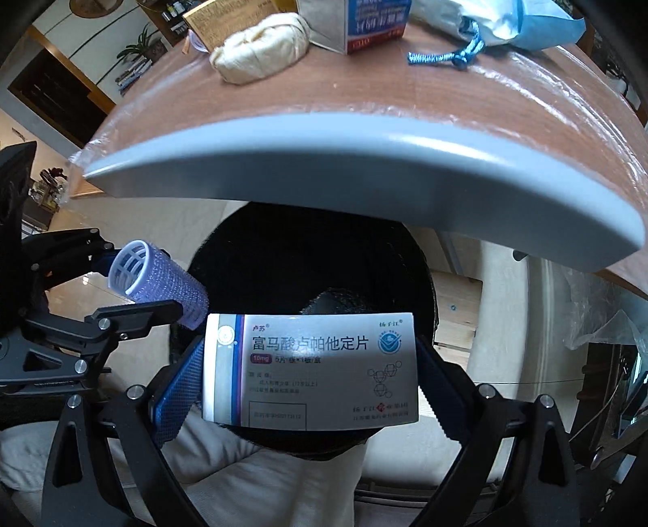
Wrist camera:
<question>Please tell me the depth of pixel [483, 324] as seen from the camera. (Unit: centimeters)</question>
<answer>71 centimeters</answer>
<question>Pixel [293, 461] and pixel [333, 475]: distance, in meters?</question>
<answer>0.05 meters</answer>
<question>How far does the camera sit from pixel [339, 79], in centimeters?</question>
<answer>9 centimeters</answer>
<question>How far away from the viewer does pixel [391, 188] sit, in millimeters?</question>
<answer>64 millimeters</answer>
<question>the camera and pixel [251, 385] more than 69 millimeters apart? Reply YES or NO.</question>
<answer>YES</answer>
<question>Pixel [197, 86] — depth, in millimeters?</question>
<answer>127 millimeters</answer>
